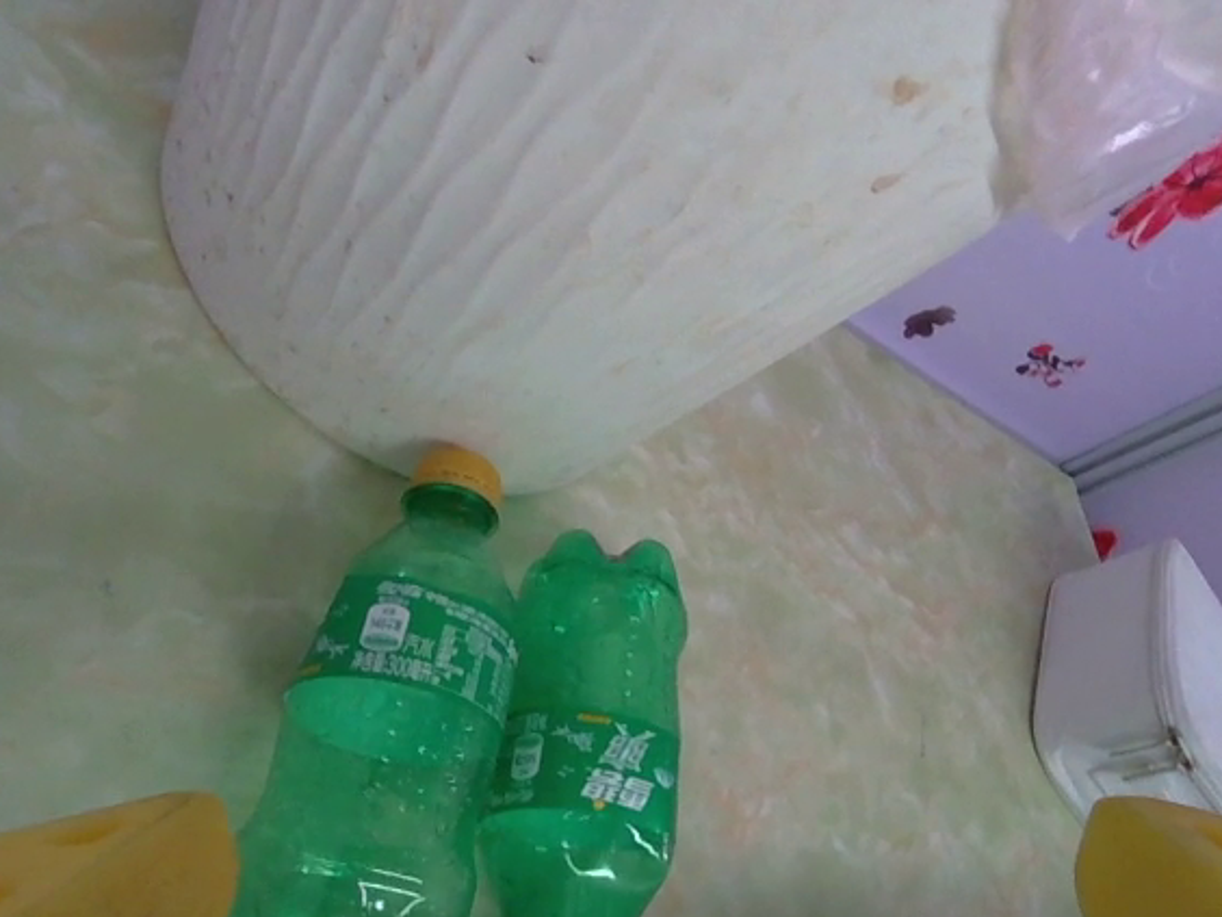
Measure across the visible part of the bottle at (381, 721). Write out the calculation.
Physical size ≈ 5.8 cm
Edges: (284, 704), (499, 743)
Apparent size = √((499 - 284)² + (743 - 704)²) = 219 px
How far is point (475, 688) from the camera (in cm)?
22.9
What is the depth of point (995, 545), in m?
0.643
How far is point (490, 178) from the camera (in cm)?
20.5
